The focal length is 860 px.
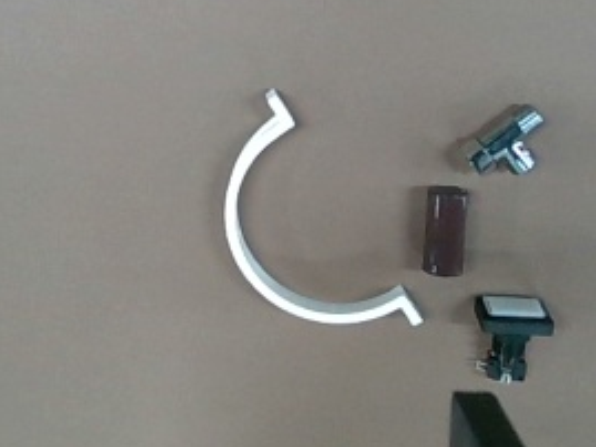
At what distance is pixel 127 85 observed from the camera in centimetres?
61.6

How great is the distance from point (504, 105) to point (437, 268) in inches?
5.00

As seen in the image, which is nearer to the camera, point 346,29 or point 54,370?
point 346,29

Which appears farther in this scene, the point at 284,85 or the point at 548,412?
the point at 548,412

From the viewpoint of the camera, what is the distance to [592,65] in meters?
0.614

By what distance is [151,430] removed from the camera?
2.268ft

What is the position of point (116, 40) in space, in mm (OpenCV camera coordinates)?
(-132, -132, 607)

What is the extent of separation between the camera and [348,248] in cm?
65.1

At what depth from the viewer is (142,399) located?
684 mm

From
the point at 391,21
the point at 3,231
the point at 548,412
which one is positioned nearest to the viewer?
the point at 391,21

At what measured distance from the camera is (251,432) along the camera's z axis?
2.270 feet

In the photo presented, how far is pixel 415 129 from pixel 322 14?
0.107 m

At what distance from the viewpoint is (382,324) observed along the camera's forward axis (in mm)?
667

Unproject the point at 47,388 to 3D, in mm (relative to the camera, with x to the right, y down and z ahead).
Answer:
(-196, 128, 682)

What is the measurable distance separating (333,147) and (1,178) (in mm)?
250

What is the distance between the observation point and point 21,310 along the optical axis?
0.664m

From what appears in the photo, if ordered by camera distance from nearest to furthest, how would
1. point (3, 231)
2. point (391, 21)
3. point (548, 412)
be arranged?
1. point (391, 21)
2. point (3, 231)
3. point (548, 412)

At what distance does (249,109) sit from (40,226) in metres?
0.182

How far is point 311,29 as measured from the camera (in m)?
0.605

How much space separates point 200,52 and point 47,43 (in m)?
0.112

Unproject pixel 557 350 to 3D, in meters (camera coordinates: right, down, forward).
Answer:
(0.194, 0.094, 0.674)

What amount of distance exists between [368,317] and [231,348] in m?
0.110

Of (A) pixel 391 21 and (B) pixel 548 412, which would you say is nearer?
(A) pixel 391 21
